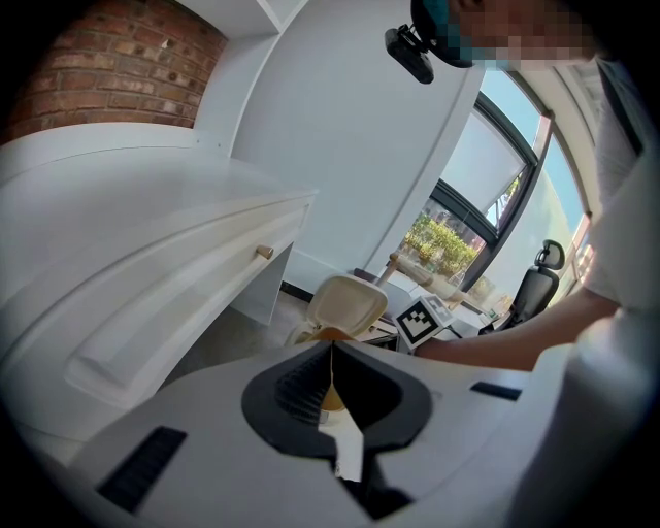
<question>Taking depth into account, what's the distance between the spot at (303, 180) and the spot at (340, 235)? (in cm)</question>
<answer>~35.9cm.</answer>
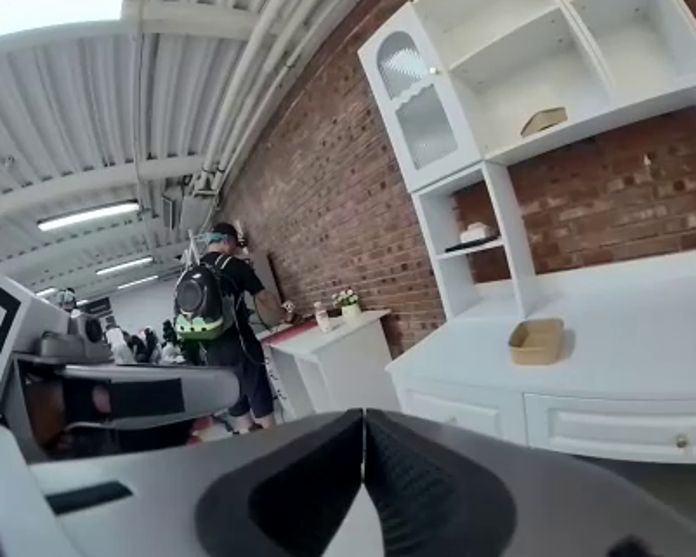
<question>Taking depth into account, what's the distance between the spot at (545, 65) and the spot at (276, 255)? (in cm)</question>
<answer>~261.3cm.</answer>
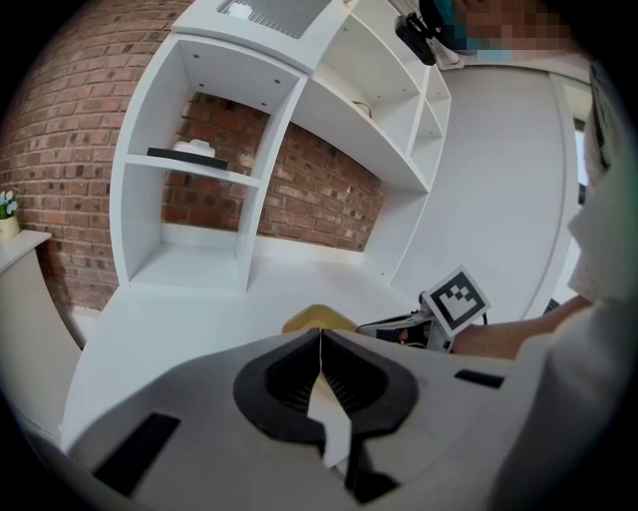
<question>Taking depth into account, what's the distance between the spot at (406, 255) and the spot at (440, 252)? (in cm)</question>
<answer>~16.8cm.</answer>
